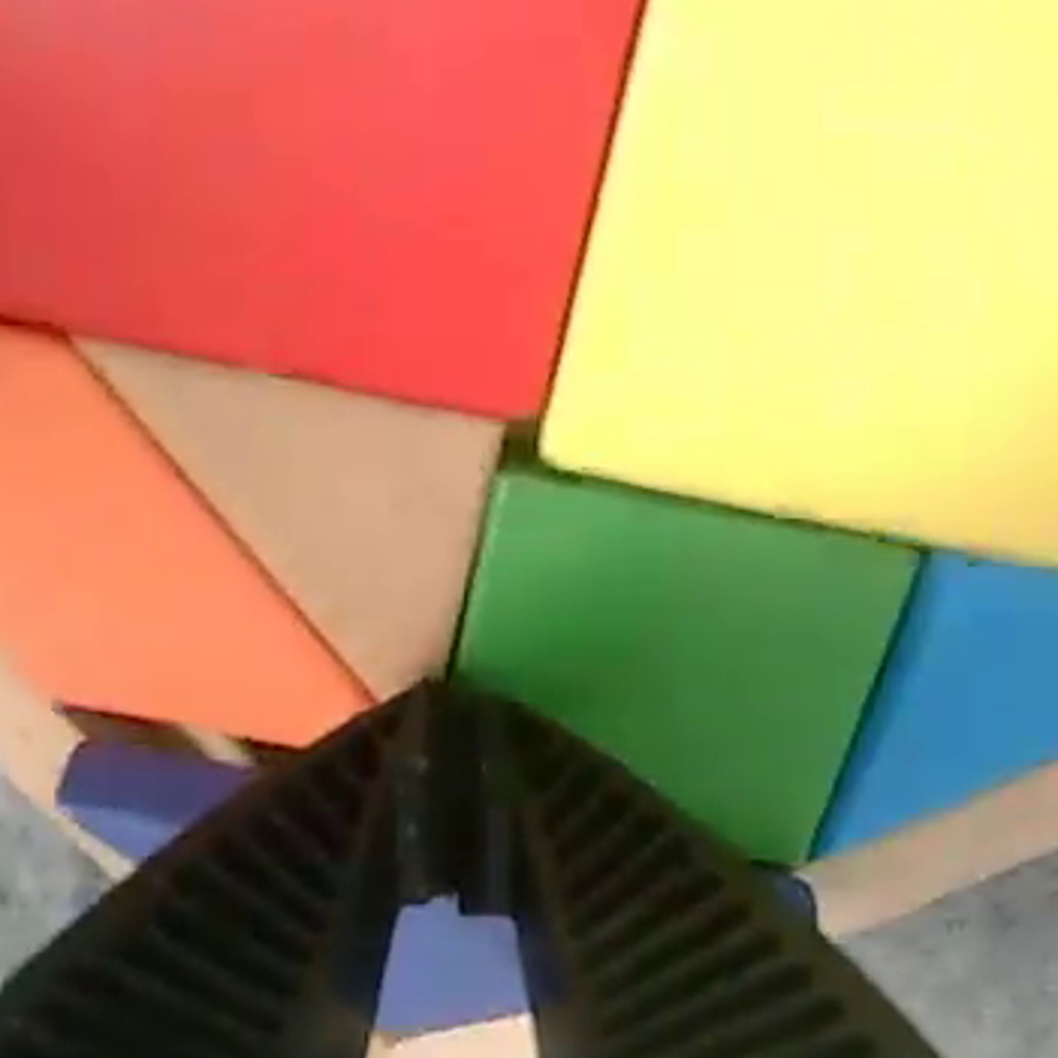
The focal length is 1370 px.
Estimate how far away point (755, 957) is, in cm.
9.4
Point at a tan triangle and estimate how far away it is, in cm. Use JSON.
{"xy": [324, 474], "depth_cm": 11.6}
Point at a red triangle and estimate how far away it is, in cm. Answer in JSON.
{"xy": [236, 97], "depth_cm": 10.2}
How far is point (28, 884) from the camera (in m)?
0.149
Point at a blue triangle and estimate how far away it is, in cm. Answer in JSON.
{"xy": [1020, 667], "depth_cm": 12.1}
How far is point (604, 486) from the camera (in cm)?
11.5
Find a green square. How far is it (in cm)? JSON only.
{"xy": [685, 655], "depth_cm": 12.1}
